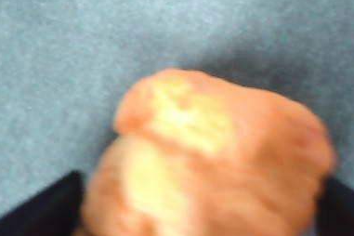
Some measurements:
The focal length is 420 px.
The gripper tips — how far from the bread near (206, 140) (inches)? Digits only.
1.1
